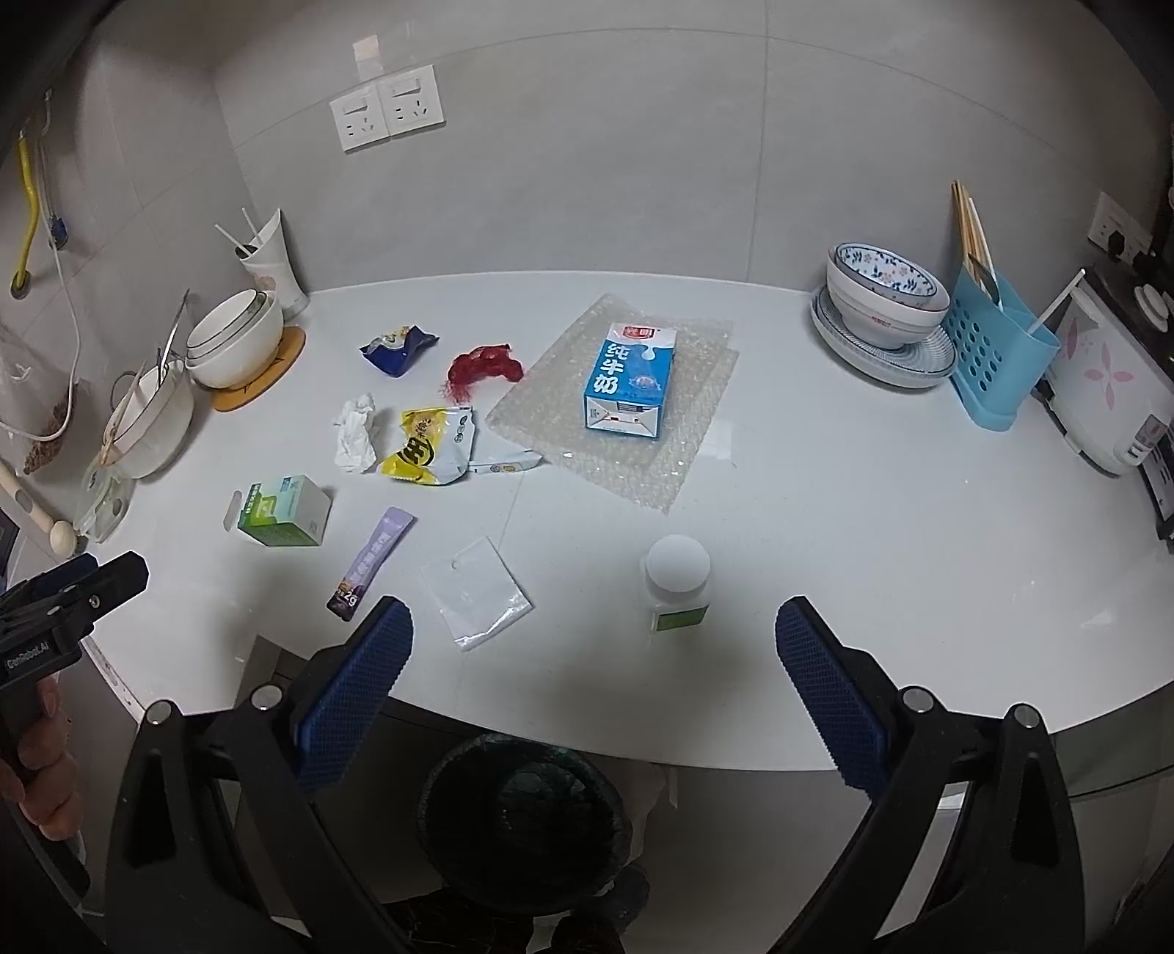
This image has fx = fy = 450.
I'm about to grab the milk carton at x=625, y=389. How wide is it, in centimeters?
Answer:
Something like 6.4 cm.
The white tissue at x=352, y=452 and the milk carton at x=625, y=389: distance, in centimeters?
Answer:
Around 26.6 cm.
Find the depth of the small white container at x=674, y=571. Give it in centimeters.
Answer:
Around 24.4 cm.
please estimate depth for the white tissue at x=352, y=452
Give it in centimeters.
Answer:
I'd say 39.3 cm.
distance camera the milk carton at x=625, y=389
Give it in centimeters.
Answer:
That's 35.9 cm.
